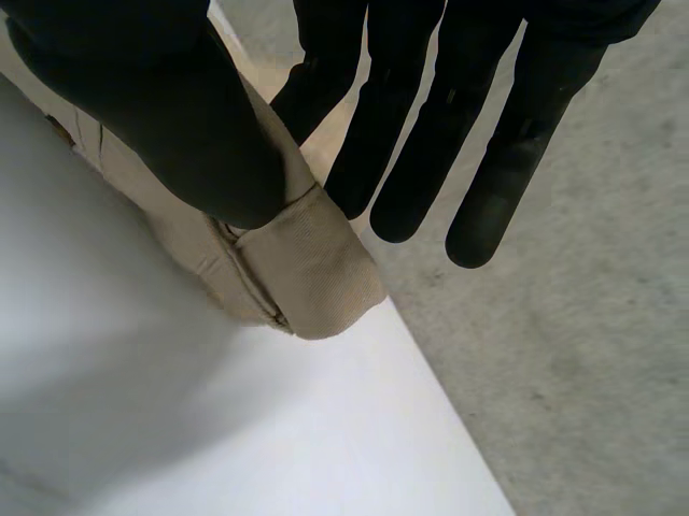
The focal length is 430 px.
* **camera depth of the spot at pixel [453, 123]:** 13cm
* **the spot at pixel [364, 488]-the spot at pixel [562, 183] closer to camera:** the spot at pixel [364, 488]
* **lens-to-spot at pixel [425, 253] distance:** 61cm
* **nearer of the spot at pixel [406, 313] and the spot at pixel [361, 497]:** the spot at pixel [361, 497]
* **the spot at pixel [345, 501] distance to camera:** 30cm
